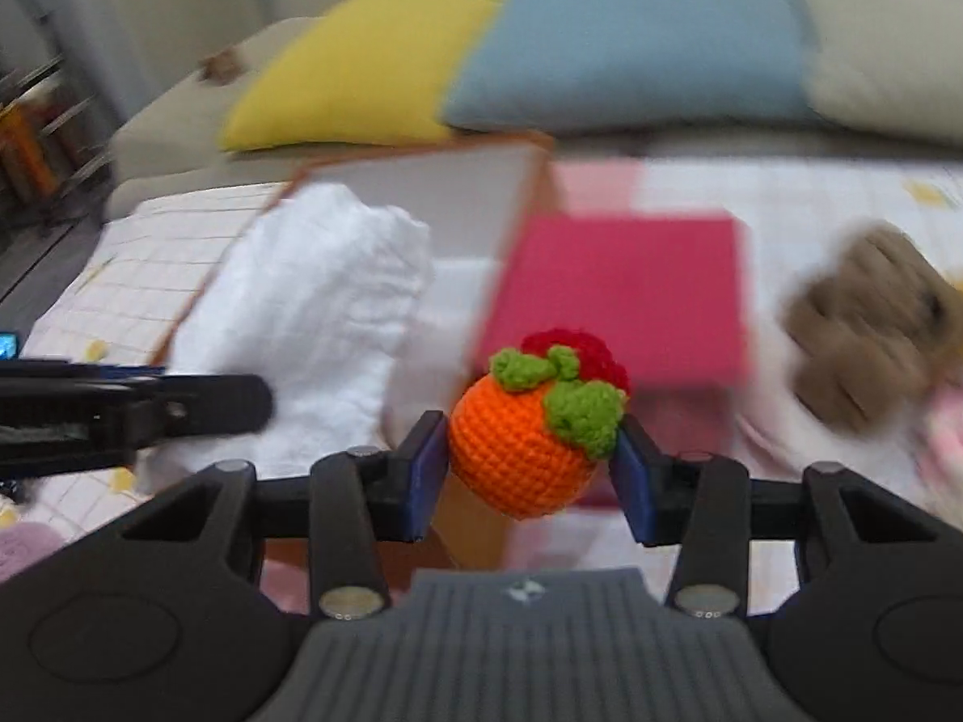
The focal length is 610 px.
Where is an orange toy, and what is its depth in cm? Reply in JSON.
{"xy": [533, 427], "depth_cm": 12.4}
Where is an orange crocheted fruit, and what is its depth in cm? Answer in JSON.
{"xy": [506, 456], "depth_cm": 12.3}
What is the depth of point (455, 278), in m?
0.510
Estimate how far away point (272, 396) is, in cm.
18.0
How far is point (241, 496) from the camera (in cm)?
7.6
